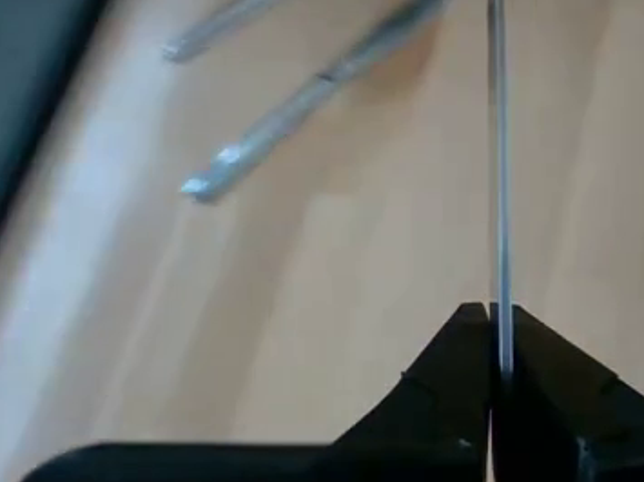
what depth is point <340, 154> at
342 mm
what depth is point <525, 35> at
311 mm
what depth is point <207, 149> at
394 mm
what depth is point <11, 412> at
393 mm
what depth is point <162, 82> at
438 mm
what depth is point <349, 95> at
354 mm
